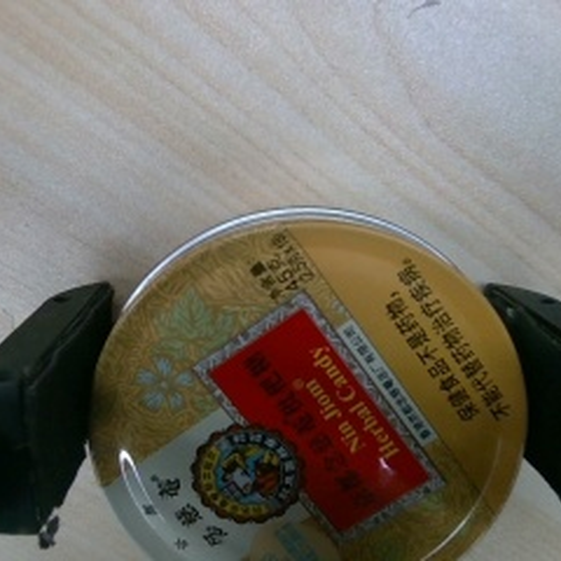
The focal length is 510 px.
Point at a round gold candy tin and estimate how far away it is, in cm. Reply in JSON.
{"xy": [309, 398], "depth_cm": 7.9}
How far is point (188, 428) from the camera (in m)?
0.081
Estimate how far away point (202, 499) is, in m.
0.084
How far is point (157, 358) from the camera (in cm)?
7.7
